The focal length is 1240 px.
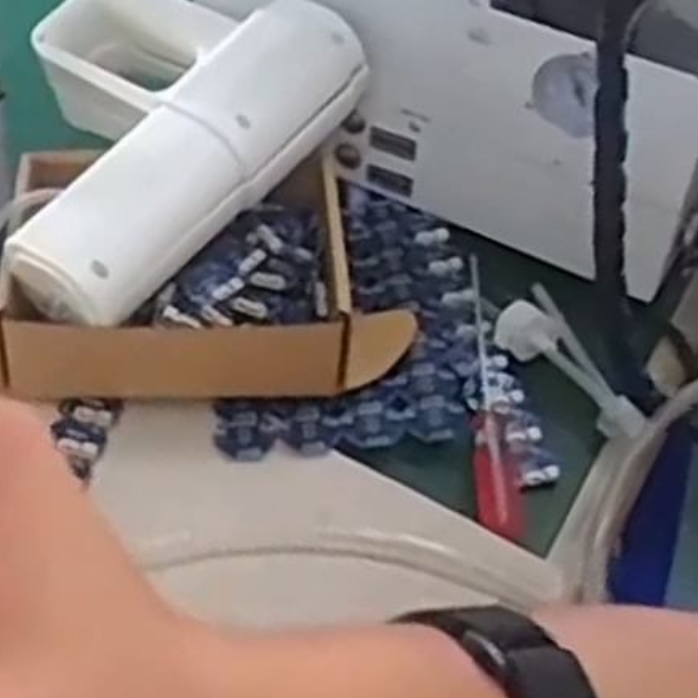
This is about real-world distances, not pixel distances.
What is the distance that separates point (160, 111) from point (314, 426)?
0.559ft

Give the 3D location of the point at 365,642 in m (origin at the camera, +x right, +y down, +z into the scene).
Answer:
(0.003, 0.064, 0.287)

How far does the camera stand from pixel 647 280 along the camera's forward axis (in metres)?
0.680

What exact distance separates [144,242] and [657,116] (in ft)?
0.834

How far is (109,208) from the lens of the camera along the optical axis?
56.6 cm

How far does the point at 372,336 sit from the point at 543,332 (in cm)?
9.0

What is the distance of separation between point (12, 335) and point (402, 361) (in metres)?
0.196

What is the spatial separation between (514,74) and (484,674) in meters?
0.412

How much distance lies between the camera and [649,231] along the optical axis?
2.146 ft

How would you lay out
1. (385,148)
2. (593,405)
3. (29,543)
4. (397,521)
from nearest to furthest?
(29,543), (397,521), (593,405), (385,148)

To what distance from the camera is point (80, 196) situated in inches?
22.06

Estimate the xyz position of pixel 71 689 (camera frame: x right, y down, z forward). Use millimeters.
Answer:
(-45, 54, 206)

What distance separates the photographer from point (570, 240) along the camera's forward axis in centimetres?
68.9

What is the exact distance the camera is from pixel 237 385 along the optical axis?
599 mm

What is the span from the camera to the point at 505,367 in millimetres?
645

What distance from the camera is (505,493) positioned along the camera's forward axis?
1.910 ft

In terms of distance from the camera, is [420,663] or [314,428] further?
[314,428]

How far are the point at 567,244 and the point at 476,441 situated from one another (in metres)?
0.146

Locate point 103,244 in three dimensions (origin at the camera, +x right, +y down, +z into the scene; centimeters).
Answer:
(-11.2, -4.7, 55.9)

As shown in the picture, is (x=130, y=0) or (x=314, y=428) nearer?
(x=314, y=428)

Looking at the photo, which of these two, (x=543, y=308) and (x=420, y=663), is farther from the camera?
(x=543, y=308)

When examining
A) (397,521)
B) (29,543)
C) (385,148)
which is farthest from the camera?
(385,148)

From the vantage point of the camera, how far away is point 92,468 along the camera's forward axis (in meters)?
0.571
